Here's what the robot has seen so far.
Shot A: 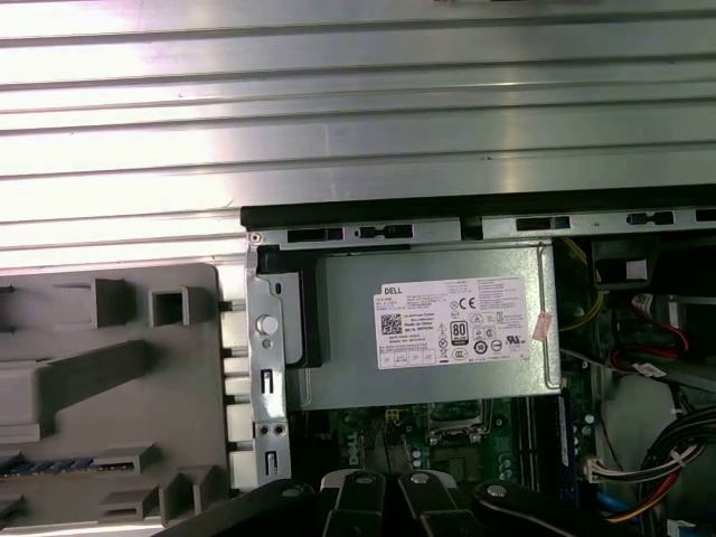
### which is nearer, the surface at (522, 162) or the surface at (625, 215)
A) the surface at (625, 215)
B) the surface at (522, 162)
A) the surface at (625, 215)

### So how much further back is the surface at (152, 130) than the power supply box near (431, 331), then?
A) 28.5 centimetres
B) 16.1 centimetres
B) 16.1 centimetres

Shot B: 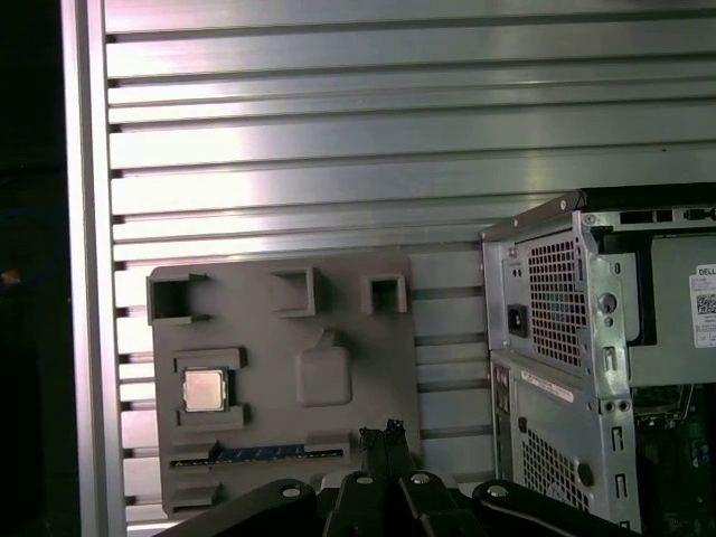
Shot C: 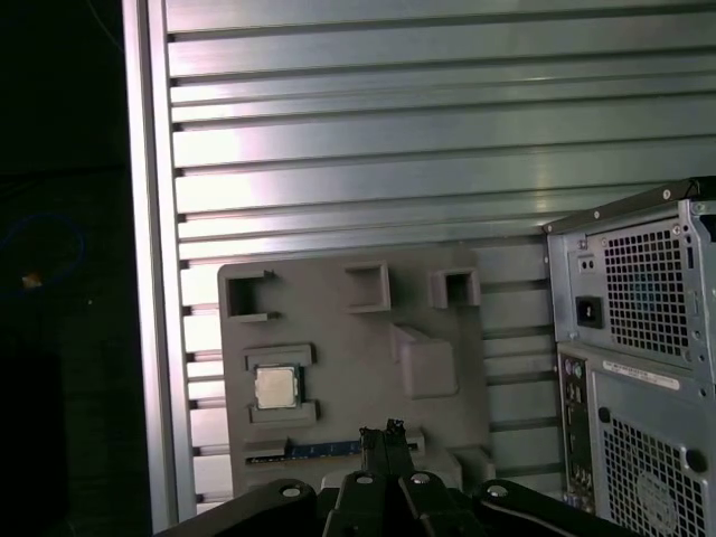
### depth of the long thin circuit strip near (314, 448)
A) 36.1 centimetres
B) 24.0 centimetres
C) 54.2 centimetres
A) 36.1 centimetres

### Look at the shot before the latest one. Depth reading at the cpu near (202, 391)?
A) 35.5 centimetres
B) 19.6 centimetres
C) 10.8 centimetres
A) 35.5 centimetres

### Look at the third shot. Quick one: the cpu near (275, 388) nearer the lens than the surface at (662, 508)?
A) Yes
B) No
B) No

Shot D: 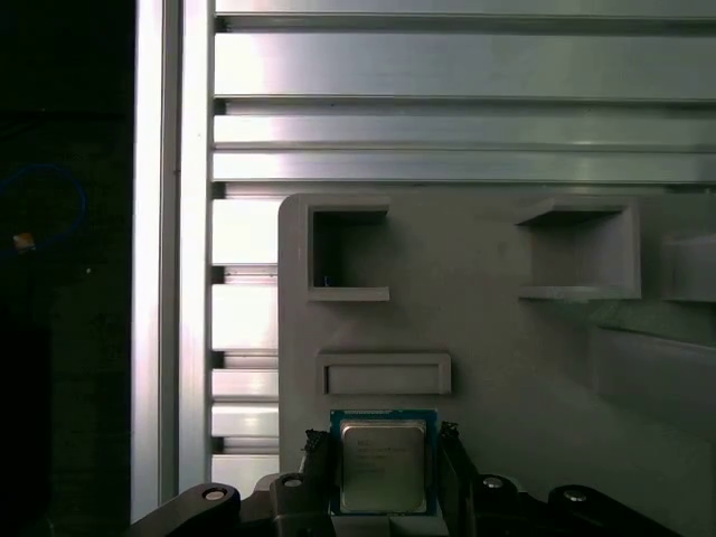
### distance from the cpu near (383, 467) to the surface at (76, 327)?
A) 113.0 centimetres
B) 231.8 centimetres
A) 113.0 centimetres

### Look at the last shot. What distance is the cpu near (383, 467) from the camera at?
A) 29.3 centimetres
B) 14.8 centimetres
B) 14.8 centimetres

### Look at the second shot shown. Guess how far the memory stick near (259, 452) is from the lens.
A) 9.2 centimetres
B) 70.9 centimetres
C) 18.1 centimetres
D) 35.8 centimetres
D) 35.8 centimetres

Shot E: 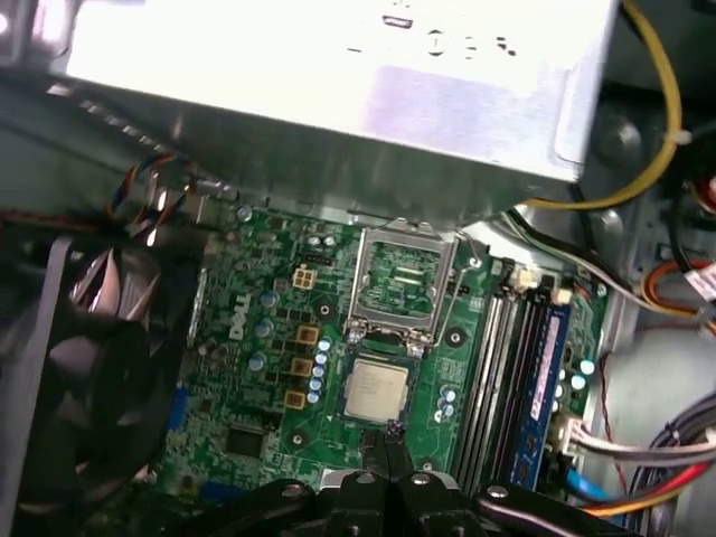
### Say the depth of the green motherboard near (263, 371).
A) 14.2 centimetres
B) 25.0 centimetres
B) 25.0 centimetres

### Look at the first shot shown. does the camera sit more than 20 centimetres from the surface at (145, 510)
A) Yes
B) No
A) Yes

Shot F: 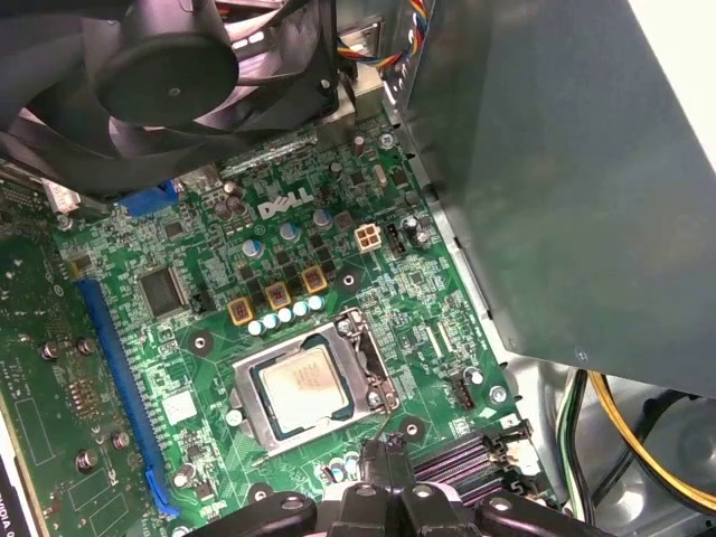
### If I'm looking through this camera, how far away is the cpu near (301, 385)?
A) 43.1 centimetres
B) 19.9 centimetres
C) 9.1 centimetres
B) 19.9 centimetres

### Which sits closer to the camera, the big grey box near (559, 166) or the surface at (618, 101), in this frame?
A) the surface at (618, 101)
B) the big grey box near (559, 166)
A) the surface at (618, 101)

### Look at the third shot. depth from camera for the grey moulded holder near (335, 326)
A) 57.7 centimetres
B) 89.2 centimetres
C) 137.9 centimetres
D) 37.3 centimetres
D) 37.3 centimetres

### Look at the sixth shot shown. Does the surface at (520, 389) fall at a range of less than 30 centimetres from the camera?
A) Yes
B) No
A) Yes

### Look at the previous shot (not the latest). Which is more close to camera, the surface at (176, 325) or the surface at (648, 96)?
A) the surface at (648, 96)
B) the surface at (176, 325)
B) the surface at (176, 325)

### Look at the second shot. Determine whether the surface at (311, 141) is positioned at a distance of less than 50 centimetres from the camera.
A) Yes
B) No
A) Yes

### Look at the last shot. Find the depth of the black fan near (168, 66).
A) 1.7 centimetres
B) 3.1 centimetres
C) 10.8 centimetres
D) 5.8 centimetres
C) 10.8 centimetres

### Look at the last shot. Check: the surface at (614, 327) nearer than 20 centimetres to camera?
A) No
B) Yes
B) Yes

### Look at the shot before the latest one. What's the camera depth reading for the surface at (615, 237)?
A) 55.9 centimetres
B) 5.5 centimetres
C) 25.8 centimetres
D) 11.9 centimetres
C) 25.8 centimetres

